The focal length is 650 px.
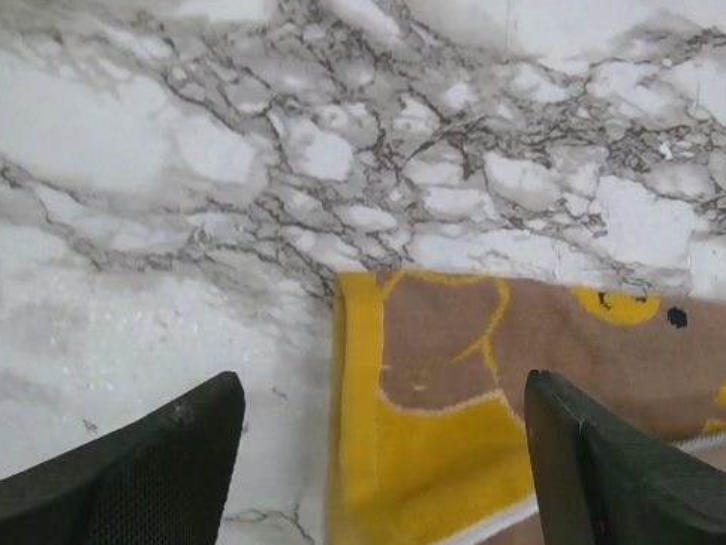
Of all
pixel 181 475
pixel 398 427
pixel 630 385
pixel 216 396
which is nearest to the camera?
pixel 181 475

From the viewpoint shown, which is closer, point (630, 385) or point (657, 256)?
point (630, 385)

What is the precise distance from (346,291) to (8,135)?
0.138 metres

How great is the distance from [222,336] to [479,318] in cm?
10.4

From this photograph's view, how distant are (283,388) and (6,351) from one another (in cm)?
10.0

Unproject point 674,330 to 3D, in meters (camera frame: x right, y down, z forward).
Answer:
(0.143, 0.026, 0.285)

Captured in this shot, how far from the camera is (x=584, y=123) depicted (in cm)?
30.9

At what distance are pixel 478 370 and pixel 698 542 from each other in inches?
8.29

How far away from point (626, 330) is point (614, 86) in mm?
123

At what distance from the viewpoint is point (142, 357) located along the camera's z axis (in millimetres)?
252

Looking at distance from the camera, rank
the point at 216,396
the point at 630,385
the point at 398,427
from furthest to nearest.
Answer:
the point at 630,385
the point at 398,427
the point at 216,396

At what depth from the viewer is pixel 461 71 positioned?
0.298 meters

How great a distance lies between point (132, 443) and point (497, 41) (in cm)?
26.4

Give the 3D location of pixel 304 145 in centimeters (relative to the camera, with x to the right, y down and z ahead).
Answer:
(-2.4, -5.3, 27.7)

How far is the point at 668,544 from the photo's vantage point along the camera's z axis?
66 mm

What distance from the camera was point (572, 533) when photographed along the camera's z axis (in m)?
0.105

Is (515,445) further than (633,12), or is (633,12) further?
(633,12)

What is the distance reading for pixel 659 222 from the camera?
0.311 metres

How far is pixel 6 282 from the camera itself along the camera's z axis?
246 millimetres

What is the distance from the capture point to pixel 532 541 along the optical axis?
10.60 inches

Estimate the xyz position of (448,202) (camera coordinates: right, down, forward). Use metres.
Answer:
(0.038, -0.031, 0.287)

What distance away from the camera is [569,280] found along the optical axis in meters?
0.296

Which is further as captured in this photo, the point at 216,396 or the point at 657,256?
the point at 657,256
